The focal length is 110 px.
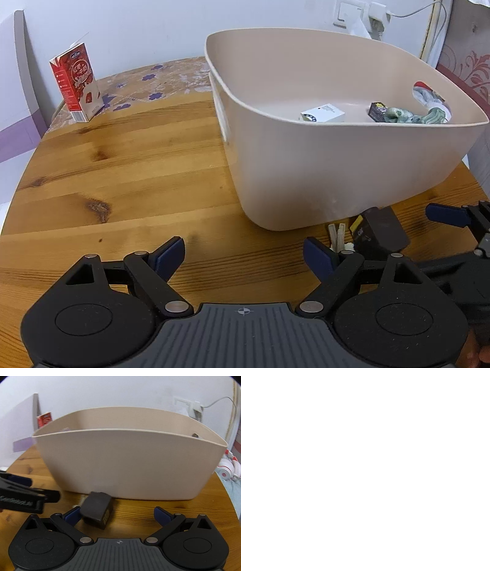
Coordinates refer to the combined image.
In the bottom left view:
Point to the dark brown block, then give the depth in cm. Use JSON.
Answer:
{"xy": [96, 508], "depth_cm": 13.3}

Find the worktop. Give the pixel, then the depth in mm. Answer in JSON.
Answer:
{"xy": [135, 514], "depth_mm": 160}

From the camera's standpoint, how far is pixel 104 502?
0.460ft

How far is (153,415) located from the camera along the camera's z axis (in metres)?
0.23

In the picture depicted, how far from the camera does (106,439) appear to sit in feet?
0.31

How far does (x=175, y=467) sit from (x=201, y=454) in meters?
0.03

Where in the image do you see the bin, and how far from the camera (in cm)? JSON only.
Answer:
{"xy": [128, 466], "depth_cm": 11.6}

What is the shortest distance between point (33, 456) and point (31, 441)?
0.38 metres

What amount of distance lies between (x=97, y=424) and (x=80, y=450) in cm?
20.1

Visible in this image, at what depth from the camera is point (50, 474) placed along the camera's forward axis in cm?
23.3

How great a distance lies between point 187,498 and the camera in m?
0.16

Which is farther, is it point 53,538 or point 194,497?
point 194,497

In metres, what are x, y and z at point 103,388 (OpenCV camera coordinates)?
(-0.080, -0.443, 0.394)

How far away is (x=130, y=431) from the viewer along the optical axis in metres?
0.09

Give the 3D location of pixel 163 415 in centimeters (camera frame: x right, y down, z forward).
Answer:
(10.9, -16.4, 23.1)

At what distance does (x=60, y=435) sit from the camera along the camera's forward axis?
0.316ft

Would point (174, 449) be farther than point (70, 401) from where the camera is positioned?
No

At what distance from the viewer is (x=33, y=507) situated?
0.09m

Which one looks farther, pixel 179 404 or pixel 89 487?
pixel 179 404

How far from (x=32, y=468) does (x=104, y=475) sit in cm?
27.6
